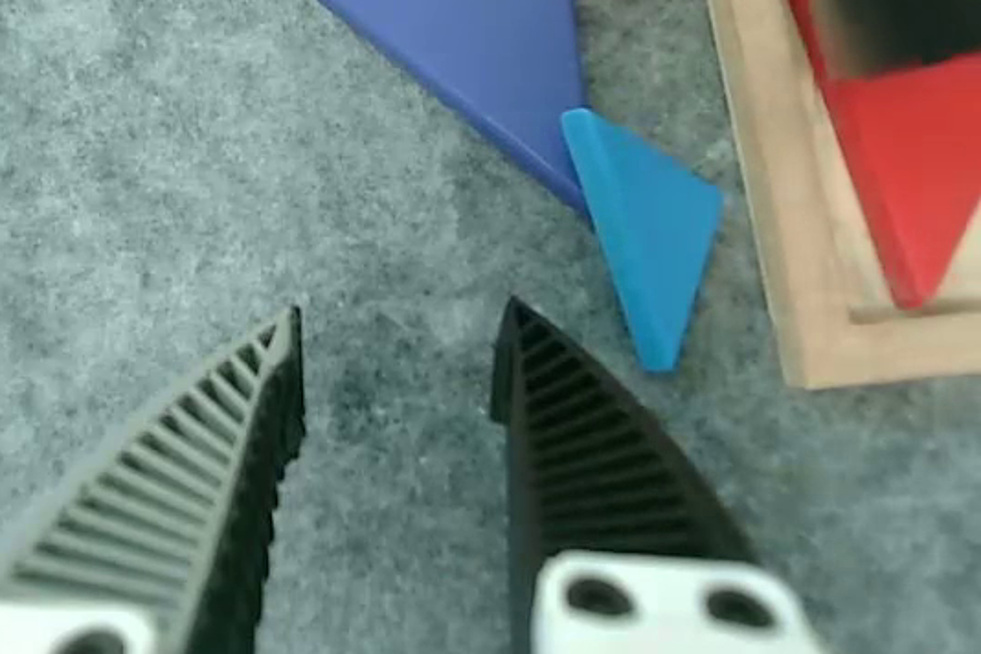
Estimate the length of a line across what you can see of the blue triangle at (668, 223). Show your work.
Actual size ≈ 2.3 cm
Opposite edges: (601, 246), (721, 206)
Size in pixels = √((721 − 601)² + (246 − 206)²) = 126 px
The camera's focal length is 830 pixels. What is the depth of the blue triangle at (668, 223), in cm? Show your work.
Depth = focal length × actual size ÷ size in pixels = 830 × 2.3 ÷ 126 = 15.2 cm
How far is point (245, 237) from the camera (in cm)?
15.0
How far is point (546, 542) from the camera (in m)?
0.09
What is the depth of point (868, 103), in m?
0.14
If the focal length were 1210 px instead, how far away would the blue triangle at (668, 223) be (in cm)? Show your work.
Depth = focal length × actual size ÷ size in pixels = 1210 × 2.3 ÷ 126 = 22.1 cm
